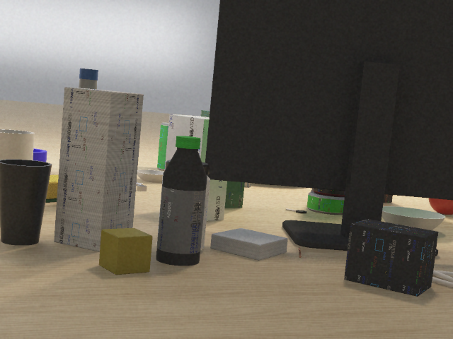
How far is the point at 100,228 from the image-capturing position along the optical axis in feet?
2.857

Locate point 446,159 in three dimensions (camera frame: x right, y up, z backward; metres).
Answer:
(0.347, 0.016, -1.099)

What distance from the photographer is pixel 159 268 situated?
2.697ft

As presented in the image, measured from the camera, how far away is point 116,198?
2.928ft

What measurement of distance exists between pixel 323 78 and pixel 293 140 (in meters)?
0.106

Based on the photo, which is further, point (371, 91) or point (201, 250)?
point (371, 91)

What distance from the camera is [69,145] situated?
34.81 inches

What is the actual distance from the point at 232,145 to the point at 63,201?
29.4 centimetres

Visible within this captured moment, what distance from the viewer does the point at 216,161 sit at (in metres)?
1.075

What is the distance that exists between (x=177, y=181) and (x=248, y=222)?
36.8cm

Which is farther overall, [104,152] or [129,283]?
[104,152]

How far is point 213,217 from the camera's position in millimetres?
1159

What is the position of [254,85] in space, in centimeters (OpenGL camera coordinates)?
(4.3, 12.9, -106.5)

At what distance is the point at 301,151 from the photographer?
1.082m

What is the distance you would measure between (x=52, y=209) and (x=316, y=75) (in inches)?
18.60

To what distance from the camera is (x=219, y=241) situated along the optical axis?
943 millimetres

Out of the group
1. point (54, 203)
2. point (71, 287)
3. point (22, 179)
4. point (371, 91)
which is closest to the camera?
point (71, 287)
